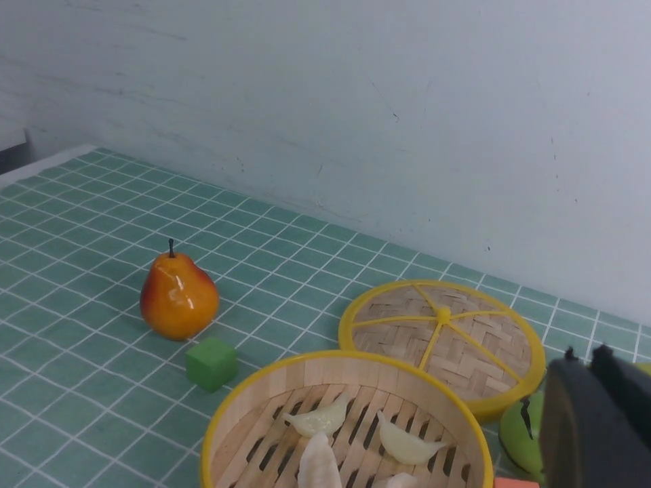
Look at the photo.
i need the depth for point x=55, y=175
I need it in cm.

107.5cm

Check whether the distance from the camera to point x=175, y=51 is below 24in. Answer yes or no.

no

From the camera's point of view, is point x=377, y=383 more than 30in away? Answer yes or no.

no

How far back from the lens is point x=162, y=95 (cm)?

102.5cm

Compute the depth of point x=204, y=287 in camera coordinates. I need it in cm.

65.8cm

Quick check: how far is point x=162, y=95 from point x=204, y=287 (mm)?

487mm

